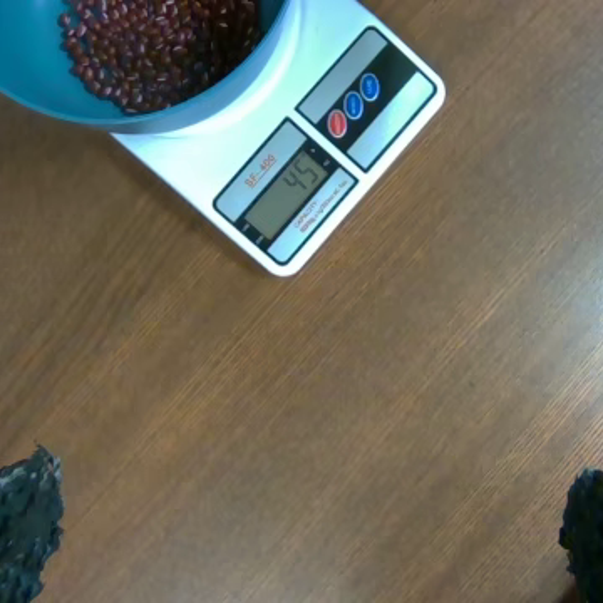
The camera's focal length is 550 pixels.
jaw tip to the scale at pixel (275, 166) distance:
247 mm
